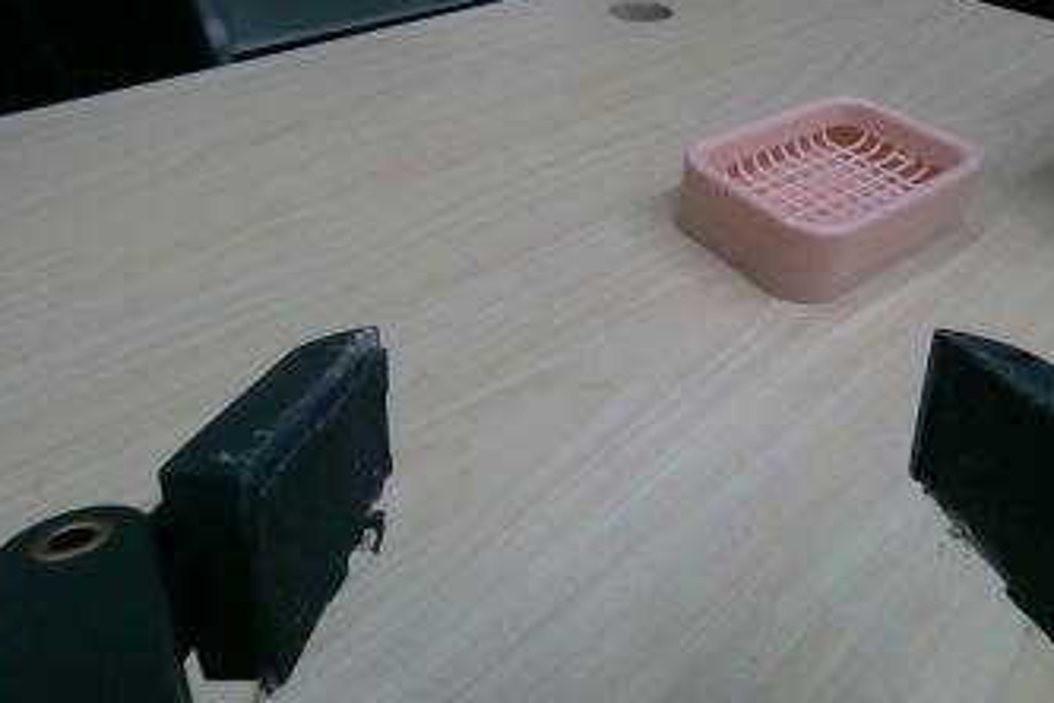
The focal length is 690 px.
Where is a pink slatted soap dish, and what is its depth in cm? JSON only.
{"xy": [827, 188], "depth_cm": 30.8}
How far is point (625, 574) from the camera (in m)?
0.185
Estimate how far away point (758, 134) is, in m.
0.312
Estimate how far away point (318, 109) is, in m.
0.380
